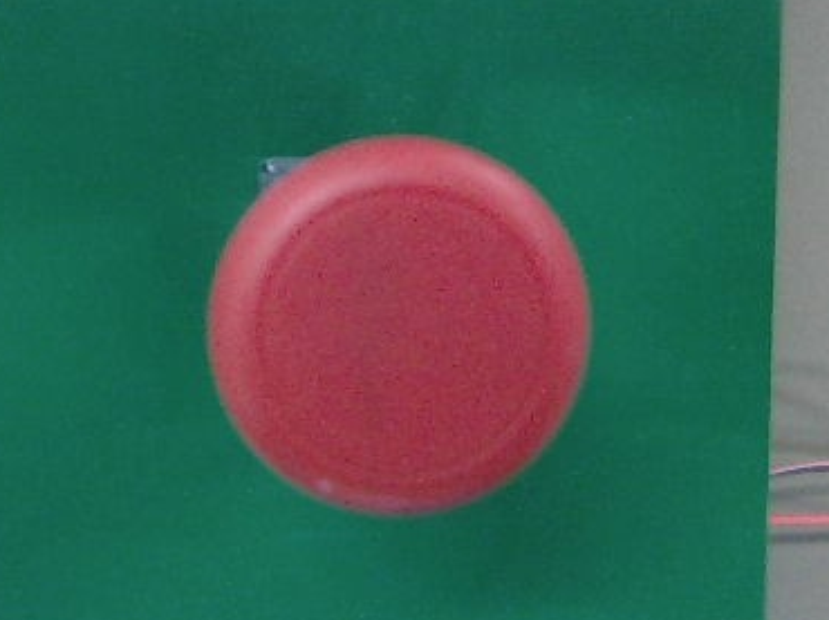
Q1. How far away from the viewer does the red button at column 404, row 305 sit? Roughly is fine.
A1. 14 cm

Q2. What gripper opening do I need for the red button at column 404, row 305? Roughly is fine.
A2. 5 cm

